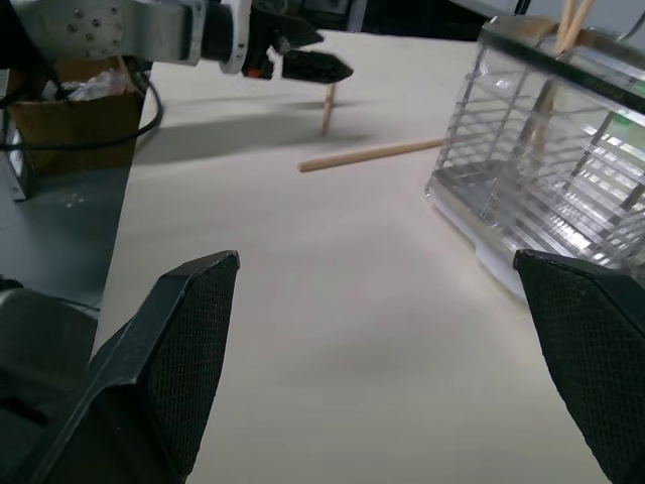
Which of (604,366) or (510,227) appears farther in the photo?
(510,227)

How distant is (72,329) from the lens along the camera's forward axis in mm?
369

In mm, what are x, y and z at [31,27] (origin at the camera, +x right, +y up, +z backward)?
(-209, 157, -285)

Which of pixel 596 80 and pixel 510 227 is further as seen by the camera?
pixel 510 227

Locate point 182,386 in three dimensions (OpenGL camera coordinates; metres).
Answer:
(-0.023, -0.024, -0.066)

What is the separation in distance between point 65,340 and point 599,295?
0.41 metres

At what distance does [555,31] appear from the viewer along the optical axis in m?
0.27

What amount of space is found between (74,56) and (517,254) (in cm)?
35.7

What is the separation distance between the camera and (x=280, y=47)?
0.36m

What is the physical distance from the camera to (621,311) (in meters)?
0.07

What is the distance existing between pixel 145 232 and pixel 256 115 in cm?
20.7

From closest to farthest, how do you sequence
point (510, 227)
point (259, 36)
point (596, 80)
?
point (596, 80) < point (510, 227) < point (259, 36)

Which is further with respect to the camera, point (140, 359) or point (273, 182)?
point (273, 182)

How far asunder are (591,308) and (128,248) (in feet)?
0.86

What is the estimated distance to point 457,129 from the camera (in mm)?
295

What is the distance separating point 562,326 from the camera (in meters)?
0.08

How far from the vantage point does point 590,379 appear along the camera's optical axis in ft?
0.24

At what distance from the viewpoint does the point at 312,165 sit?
1.187 ft

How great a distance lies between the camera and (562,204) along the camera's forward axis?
0.24m

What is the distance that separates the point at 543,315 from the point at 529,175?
193mm

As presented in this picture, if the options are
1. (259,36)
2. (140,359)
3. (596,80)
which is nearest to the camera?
(140,359)

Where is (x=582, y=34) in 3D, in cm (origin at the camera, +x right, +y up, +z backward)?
(17.2, 13.5, -25.4)

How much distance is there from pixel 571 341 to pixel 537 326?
0.01m
